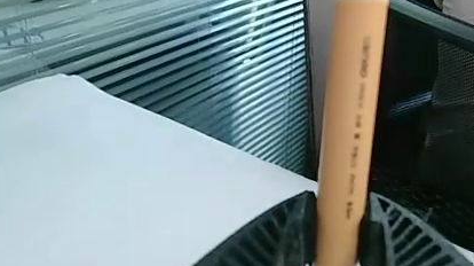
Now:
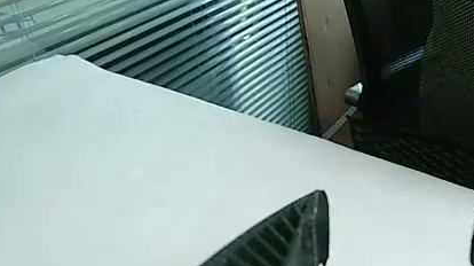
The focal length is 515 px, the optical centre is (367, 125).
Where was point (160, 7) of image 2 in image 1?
[168, 32]
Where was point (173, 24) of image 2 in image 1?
[180, 50]
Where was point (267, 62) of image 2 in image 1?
[269, 93]
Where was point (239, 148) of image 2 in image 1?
[235, 185]
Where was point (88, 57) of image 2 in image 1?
[91, 78]
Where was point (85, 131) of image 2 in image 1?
[80, 155]
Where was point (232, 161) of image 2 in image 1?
[227, 198]
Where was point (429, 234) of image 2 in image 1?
out of view
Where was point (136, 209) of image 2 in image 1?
[124, 242]
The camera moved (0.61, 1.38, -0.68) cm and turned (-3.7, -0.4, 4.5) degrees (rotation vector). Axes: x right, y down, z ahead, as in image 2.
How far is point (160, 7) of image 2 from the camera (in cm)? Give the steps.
In image 1: (168, 32)
Lens distortion: small
With the camera's turn undone = (168, 32) rotated by (3.7, 0.4, -4.5) degrees = (162, 14)
Parallax in y = 14 − 7 = 7 px, too small to triangulate
Depth by eye ≈ 98.4 cm
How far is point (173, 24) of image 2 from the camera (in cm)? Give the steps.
In image 1: (180, 50)
Lens distortion: small
With the camera's turn undone = (180, 50) rotated by (3.7, 0.4, -4.5) degrees = (175, 31)
Parallax in y = 31 − 24 = 7 px, too small to triangulate
Depth by eye ≈ 102.1 cm
